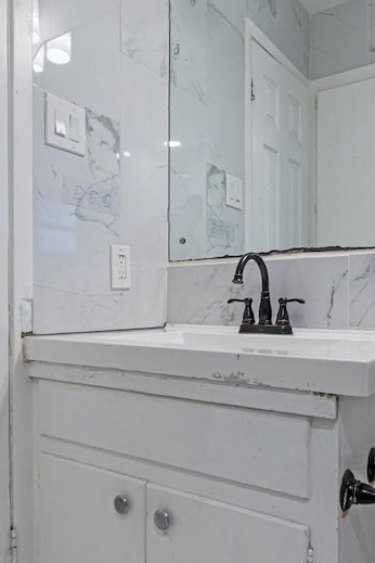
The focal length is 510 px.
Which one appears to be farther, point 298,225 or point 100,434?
point 298,225

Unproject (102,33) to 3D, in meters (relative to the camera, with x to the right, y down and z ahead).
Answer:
(-0.23, -0.66, 1.45)

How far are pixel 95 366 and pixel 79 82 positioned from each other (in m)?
0.76

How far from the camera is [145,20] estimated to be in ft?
5.30

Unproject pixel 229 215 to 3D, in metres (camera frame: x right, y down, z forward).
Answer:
(0.13, -0.19, 1.57)

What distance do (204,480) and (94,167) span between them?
88cm

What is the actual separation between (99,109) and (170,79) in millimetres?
372

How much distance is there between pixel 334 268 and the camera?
132 cm

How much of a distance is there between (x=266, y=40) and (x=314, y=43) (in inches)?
6.8

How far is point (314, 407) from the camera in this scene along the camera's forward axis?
28.7 inches

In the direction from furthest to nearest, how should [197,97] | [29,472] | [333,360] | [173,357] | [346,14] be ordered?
[197,97], [346,14], [29,472], [173,357], [333,360]

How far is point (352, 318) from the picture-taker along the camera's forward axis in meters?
1.27

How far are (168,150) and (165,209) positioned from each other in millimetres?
193

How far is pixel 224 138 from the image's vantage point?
1.63 metres

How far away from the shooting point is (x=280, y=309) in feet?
4.38

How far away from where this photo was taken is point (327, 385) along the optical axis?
713 millimetres

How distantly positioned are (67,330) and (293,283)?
0.61 m

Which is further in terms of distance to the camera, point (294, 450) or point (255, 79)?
point (255, 79)

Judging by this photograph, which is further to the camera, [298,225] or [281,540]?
[298,225]

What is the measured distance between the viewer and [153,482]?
36.5 inches

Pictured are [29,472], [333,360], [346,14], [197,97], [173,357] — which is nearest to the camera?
[333,360]

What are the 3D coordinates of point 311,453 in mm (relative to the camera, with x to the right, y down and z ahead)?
(185, 257, 735)

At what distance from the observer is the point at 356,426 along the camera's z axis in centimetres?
79
